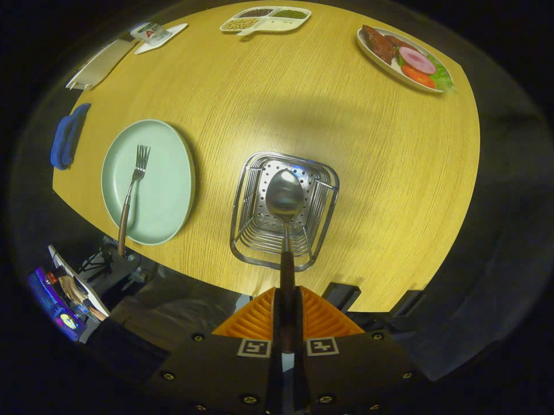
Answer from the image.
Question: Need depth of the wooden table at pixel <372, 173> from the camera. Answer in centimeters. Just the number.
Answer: 22.5

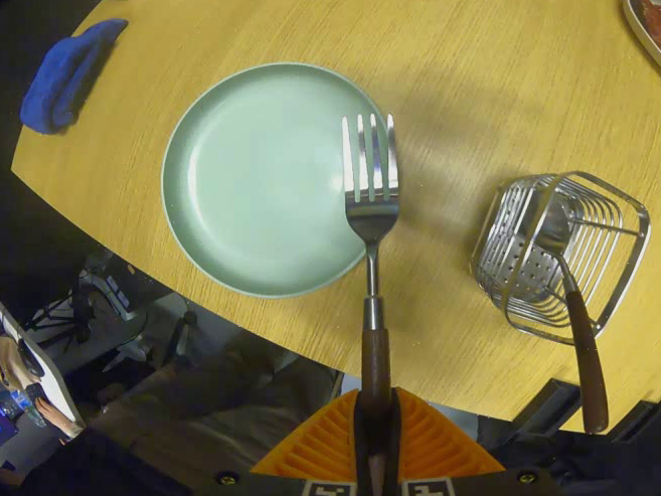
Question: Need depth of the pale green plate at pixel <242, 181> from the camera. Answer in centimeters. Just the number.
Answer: 27.1

